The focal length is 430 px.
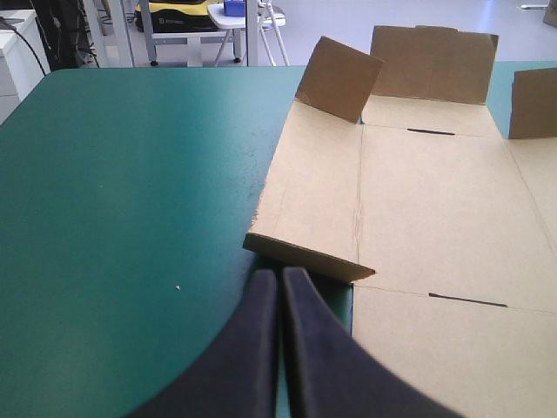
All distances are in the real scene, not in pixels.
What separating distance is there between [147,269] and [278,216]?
124mm

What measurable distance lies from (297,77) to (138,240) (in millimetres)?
422

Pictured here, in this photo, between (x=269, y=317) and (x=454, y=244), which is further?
(x=454, y=244)

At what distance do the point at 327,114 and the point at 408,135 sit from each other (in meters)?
0.117

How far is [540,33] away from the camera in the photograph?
3174 mm

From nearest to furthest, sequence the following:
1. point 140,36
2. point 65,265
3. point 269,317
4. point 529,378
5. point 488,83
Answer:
point 269,317
point 529,378
point 65,265
point 488,83
point 140,36

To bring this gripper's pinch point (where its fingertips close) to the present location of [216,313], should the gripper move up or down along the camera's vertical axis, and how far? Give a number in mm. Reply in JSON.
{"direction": "down", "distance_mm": 67}

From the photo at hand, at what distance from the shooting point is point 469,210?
0.443 m

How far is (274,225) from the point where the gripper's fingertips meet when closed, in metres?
0.224

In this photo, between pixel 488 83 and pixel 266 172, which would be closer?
pixel 266 172

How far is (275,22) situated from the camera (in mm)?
2434

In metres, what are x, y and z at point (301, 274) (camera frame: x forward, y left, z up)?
(0.109, -0.007, -0.022)

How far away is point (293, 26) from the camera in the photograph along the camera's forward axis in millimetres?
3303

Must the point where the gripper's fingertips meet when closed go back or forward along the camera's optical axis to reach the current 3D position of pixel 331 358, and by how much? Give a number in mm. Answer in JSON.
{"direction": "back", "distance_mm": 46}

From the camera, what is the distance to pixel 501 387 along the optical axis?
0.964ft

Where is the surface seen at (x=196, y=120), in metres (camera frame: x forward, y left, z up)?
(0.587, 0.107, 0.092)

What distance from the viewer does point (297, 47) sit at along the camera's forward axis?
115.65 inches

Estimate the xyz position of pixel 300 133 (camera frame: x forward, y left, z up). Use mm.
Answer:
(462, -28, 58)

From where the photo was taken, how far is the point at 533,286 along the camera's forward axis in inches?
14.34

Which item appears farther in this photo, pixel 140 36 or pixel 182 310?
pixel 140 36

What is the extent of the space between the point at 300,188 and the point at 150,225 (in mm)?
151

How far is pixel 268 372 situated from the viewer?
0.235 feet

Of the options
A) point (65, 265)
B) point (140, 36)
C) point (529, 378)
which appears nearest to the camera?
point (529, 378)

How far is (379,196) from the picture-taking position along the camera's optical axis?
0.460 metres

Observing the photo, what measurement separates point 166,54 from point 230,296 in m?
2.974

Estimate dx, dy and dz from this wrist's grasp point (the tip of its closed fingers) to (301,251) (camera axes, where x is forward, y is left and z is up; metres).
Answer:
(0.218, -0.019, -0.019)

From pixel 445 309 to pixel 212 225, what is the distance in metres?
0.218
